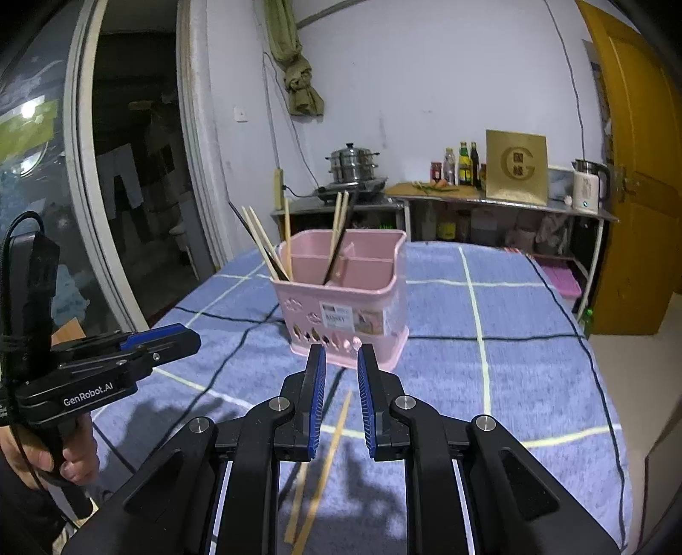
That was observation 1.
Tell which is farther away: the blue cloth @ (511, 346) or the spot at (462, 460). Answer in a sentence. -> Of the blue cloth @ (511, 346) and the spot at (462, 460), the more remote from the camera is the blue cloth @ (511, 346).
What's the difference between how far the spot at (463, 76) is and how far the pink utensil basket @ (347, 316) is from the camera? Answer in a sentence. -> With the pink utensil basket @ (347, 316) set to zero depth, the spot at (463, 76) sits at 741 millimetres.
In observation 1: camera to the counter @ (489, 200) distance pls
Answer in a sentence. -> The distance between the camera and the counter @ (489, 200) comes out to 944 millimetres.
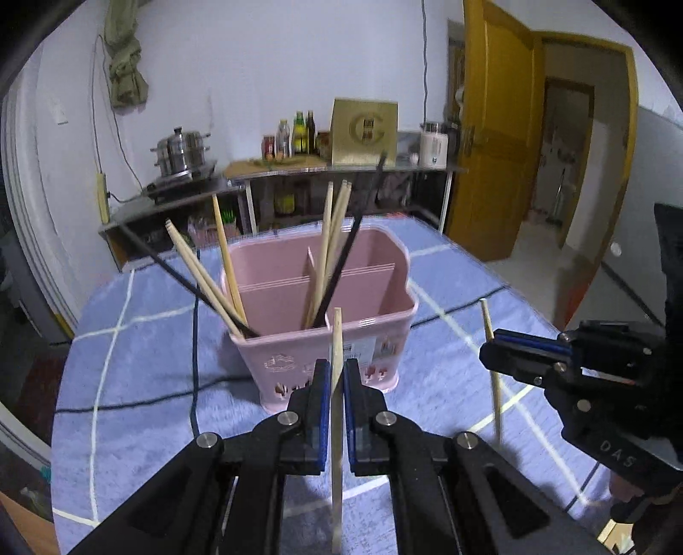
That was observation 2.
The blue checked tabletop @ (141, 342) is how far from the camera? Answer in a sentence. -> The camera sees the blue checked tabletop @ (141, 342) at a depth of 300 millimetres.
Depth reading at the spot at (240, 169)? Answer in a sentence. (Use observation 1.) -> The distance between the lens and the spot at (240, 169) is 1170 millimetres.
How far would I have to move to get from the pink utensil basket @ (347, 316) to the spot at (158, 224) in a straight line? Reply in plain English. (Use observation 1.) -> Straight-line distance, the pink utensil basket @ (347, 316) to the spot at (158, 224): 3640 millimetres.
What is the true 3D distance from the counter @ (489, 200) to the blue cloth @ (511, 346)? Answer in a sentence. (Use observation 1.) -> The counter @ (489, 200) and the blue cloth @ (511, 346) are 903 millimetres apart.
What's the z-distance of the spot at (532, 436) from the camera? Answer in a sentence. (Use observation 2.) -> The spot at (532, 436) is at a depth of 200 millimetres.
